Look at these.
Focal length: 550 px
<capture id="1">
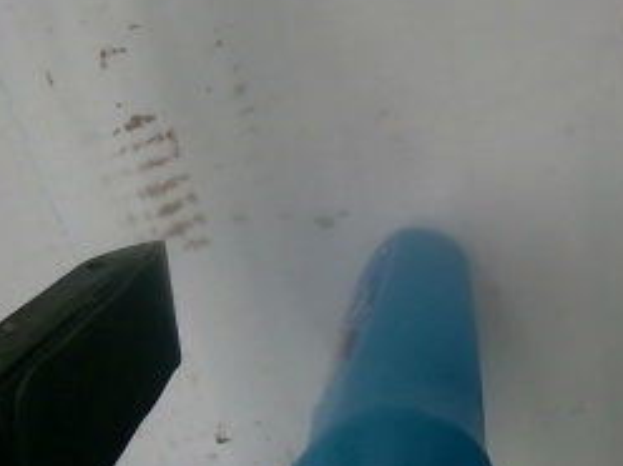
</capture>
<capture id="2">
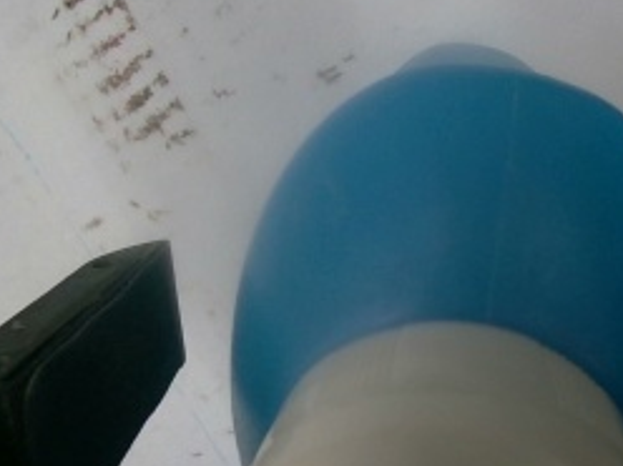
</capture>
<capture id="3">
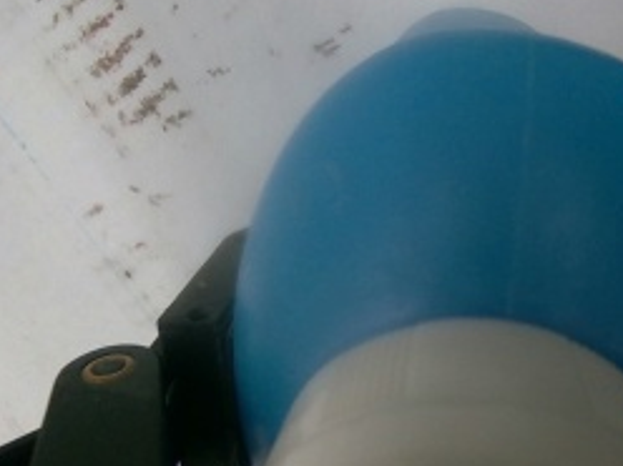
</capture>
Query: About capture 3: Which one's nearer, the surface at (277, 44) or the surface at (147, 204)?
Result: the surface at (277, 44)
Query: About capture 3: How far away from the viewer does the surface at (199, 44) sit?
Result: about 8.4 in
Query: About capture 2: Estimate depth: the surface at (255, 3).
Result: about 8.2 in
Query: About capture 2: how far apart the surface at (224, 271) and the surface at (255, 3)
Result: about 4.4 in
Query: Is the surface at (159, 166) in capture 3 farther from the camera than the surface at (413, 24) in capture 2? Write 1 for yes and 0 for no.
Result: 1
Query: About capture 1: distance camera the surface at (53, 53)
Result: about 11.0 in
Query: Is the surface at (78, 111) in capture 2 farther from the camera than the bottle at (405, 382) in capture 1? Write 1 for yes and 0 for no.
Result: 1
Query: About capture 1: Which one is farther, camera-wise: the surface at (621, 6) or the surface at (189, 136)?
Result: the surface at (189, 136)
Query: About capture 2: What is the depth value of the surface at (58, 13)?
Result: about 9.0 in
